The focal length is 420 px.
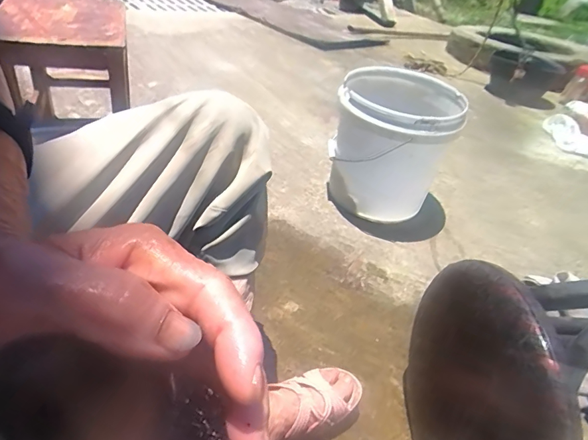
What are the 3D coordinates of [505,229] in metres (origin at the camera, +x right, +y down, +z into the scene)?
(0.488, 0.022, 0.979)

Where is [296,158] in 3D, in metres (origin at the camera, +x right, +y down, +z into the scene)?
(0.008, -0.167, 1.140)

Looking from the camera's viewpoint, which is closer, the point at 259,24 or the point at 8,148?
the point at 8,148

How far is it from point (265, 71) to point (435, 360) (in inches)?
55.20

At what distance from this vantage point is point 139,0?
7.296 ft

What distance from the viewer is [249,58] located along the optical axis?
1.773 m

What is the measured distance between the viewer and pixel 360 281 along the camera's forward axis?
2.676ft

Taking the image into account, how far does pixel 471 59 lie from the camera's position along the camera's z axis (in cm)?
199.0

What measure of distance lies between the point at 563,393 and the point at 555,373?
0.053ft

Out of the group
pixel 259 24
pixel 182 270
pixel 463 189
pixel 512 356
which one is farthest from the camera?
pixel 259 24

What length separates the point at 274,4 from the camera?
2.457 metres

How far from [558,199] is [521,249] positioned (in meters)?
0.378

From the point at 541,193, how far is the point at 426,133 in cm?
61.2

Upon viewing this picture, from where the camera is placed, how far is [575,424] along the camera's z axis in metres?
0.328

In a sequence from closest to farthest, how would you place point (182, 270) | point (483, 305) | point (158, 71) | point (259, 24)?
point (182, 270) < point (483, 305) < point (158, 71) < point (259, 24)

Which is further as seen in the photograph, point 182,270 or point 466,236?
point 466,236

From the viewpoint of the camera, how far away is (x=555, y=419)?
13.37 inches

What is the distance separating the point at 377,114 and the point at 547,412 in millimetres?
590

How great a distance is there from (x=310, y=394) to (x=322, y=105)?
1042 millimetres

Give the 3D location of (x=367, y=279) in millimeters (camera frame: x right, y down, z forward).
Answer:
(143, 116, 827)

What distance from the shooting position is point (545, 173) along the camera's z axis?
1.258 m

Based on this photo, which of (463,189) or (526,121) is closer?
(463,189)

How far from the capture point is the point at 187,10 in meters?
2.372
